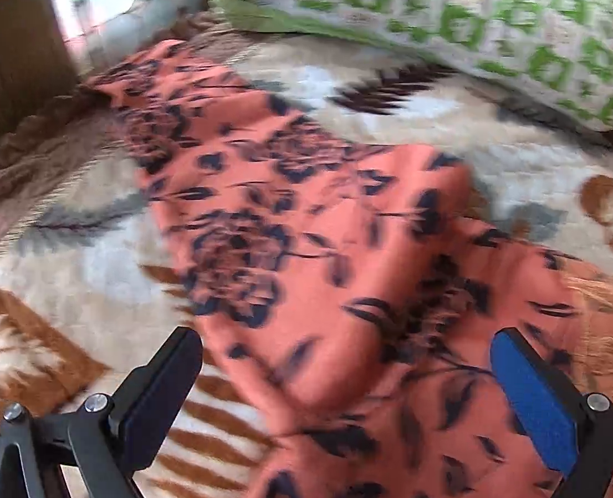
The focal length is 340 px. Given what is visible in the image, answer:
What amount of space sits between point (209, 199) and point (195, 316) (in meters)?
0.080

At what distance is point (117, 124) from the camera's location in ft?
0.867

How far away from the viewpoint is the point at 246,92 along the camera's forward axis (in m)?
0.276

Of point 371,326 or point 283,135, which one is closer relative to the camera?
point 371,326

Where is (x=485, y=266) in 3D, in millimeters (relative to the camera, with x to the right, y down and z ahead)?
(108, 12, 186)

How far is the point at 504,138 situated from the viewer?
0.869 ft

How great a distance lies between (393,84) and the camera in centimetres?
30.6

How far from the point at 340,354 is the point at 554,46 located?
0.339 metres

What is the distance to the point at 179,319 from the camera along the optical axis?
0.177 metres

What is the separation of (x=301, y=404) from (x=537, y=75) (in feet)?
1.158

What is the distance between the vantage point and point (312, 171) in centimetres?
23.3

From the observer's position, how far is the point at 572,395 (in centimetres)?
6.0

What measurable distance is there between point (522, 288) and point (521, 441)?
0.311ft

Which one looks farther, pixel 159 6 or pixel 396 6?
pixel 159 6

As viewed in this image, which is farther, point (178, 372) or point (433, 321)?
point (433, 321)

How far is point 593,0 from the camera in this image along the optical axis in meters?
0.184

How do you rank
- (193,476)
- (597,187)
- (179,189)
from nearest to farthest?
(193,476), (179,189), (597,187)

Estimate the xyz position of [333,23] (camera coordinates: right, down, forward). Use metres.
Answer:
(0.023, -0.240, 0.305)

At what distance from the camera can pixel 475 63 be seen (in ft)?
0.909

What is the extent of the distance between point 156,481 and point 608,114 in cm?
48.5

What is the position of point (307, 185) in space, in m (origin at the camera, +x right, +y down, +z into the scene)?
(0.000, -0.042, 0.226)

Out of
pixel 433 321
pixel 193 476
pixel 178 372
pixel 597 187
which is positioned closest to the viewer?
pixel 178 372

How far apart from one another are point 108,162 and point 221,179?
107 millimetres
